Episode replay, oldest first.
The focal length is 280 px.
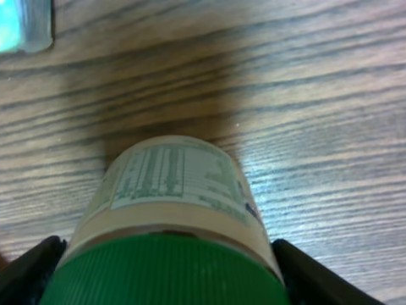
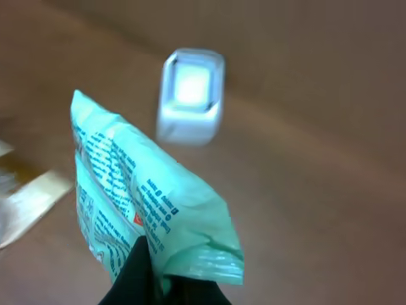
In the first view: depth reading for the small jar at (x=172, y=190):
7.9 cm.
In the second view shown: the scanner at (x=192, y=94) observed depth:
42.2 cm.
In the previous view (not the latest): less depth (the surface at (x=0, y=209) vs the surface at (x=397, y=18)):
The surface at (x=397, y=18).
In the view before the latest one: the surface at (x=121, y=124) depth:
11.3 cm.
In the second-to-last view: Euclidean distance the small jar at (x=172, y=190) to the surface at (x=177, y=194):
0.2 cm.
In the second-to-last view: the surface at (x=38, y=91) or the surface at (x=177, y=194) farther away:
The surface at (x=38, y=91).
